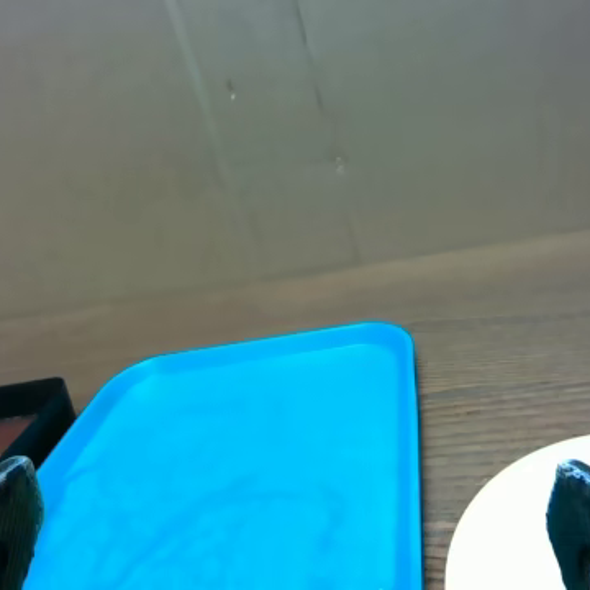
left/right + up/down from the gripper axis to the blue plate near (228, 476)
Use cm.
left: 4.7, down: 20.5

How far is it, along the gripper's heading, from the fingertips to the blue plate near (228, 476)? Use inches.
8.6

